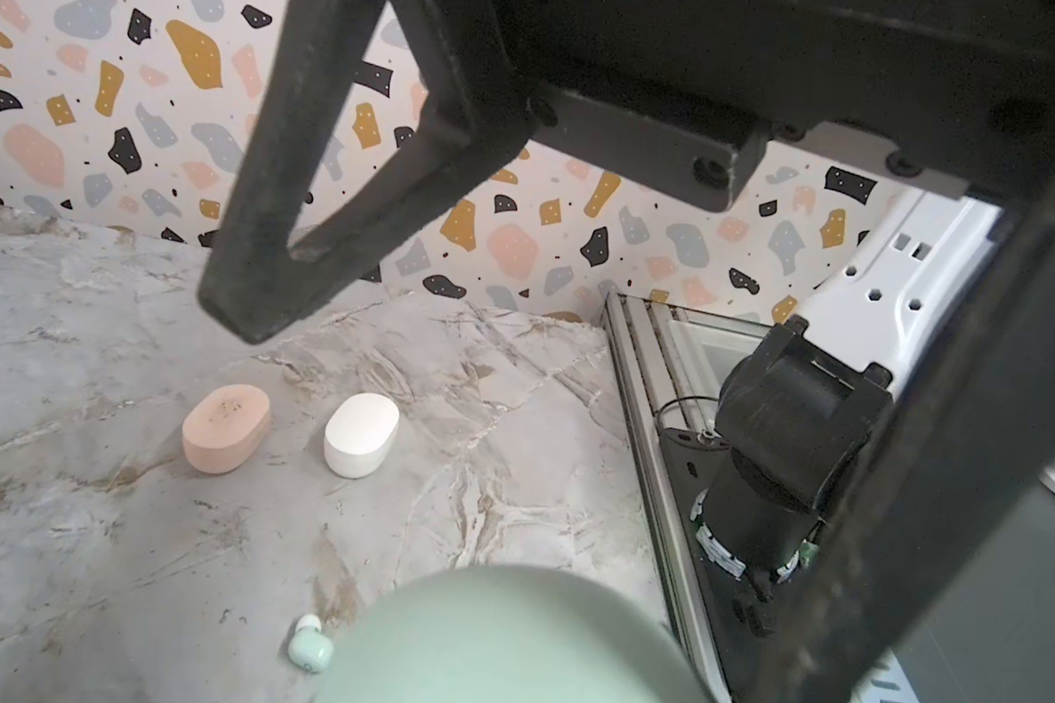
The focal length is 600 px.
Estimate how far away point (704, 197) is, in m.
0.120
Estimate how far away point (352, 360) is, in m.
0.487
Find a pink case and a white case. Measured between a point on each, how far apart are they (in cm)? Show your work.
Pink case: at (226, 430), depth ~ 36.6 cm
White case: at (362, 434), depth ~ 38.8 cm
Difference in the image plane ~ 7.8 cm
Depth difference = 38.8 - 36.6 = 2.2 cm
Total distance = sqrt(difference in the image plane**2 + depth difference**2) = sqrt(7.8**2 + 2.2**2) = 8.1 cm
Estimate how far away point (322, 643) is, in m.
0.289
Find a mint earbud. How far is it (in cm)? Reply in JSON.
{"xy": [310, 645], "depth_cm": 28.7}
